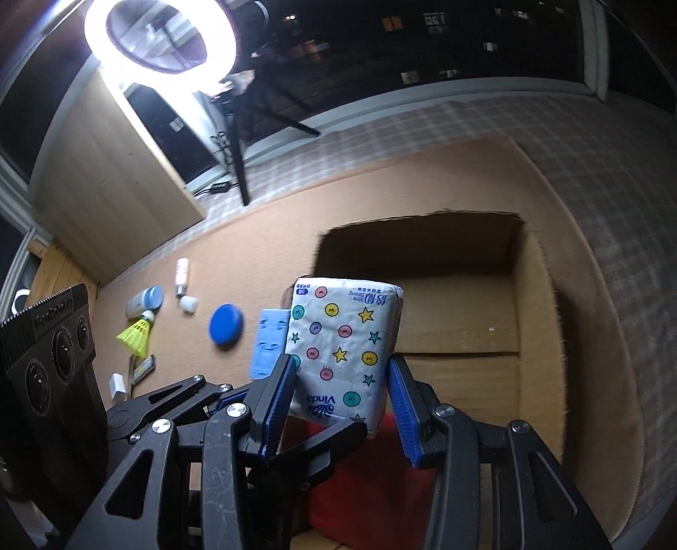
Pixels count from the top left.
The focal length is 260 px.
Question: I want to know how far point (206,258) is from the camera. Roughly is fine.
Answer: ~14 in

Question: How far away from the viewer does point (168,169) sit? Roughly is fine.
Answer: ~13 in

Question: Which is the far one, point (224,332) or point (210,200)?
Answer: point (210,200)

